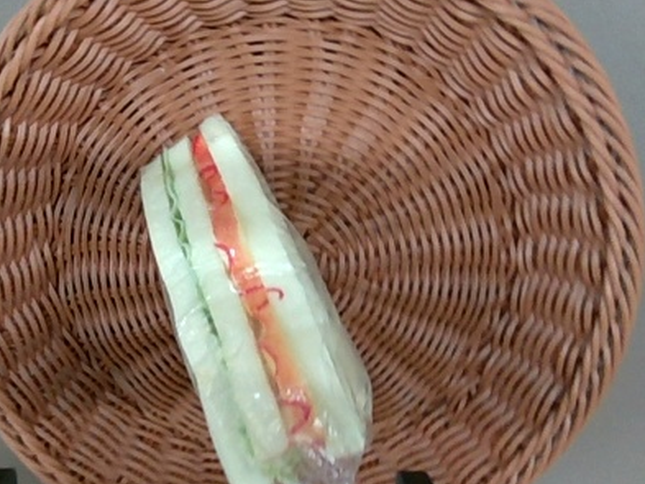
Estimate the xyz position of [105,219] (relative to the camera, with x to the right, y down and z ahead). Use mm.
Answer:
(-103, -11, 293)

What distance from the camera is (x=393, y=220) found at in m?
0.299

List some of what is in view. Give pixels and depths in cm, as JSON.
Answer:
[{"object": "basket", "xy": [470, 200], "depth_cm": 30.1}, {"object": "sandwich", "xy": [251, 327], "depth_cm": 22.2}]

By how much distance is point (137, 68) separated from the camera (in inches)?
10.99

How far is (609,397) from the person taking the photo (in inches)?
13.67

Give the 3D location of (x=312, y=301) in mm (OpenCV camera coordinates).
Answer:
(-4, 21, 227)

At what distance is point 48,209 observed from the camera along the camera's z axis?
0.948 ft

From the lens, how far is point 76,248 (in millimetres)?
296

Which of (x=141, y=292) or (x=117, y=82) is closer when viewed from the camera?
(x=117, y=82)

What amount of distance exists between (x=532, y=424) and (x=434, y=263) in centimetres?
8.5

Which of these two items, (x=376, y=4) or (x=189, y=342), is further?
(x=376, y=4)

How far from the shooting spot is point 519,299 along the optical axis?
0.313 metres

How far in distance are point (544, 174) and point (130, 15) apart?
184 mm

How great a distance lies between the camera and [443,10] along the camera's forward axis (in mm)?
255

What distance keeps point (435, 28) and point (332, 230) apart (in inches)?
3.79

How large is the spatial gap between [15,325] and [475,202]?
8.65 inches

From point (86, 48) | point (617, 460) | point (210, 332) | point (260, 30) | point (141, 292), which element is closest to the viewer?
point (210, 332)

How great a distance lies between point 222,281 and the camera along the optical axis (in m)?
0.233
